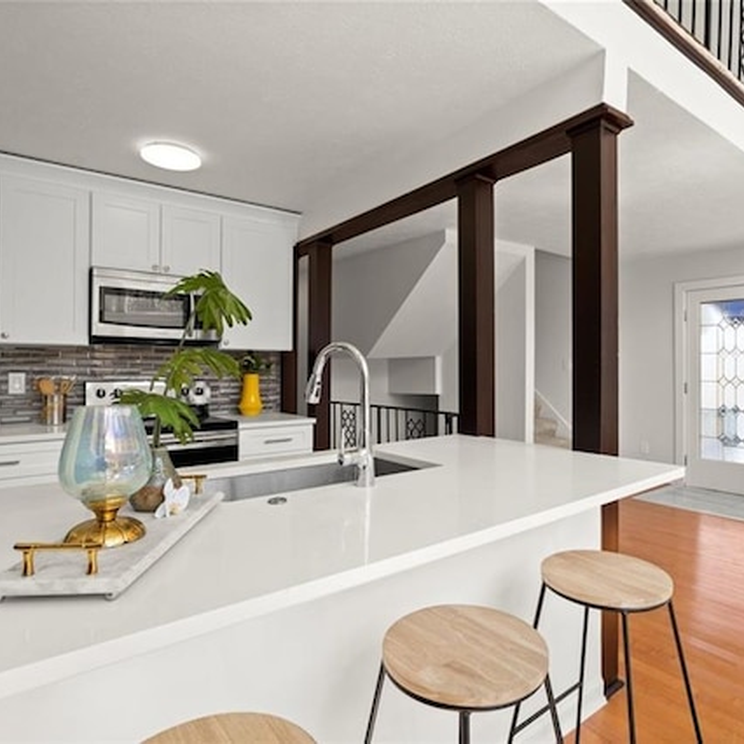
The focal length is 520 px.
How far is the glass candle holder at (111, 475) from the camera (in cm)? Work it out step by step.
Edge pixels: (105, 405), (105, 547)
Physical size ~ 23.6 cm
Size in the image = 547 - 405 = 142 px
Distance = focal length * physical size / size in the image = 520 * 23.6 / 142 = 86.4 cm
